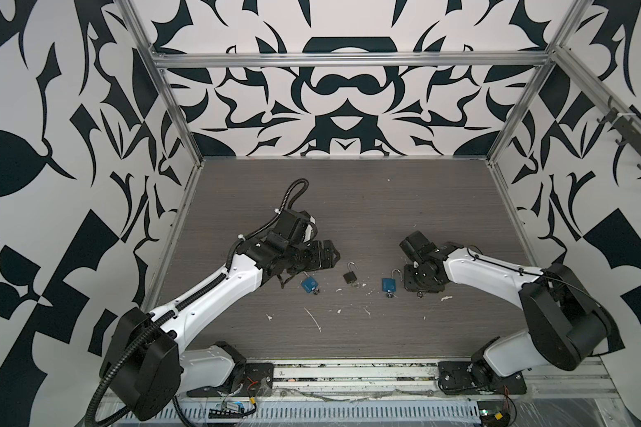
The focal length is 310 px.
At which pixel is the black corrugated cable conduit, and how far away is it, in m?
(294, 182), 0.660 m
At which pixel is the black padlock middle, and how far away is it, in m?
(350, 277), 0.926 m
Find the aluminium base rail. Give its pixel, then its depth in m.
(591, 379), 0.771 m
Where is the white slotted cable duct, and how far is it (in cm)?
(427, 411), 72.1 cm
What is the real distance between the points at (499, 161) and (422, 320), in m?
0.773
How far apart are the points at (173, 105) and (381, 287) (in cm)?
90.7
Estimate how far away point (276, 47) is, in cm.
94.5
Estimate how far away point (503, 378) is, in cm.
63.0
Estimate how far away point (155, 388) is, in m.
0.411
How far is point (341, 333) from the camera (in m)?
0.833
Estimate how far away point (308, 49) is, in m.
0.940
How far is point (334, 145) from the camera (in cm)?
124.5
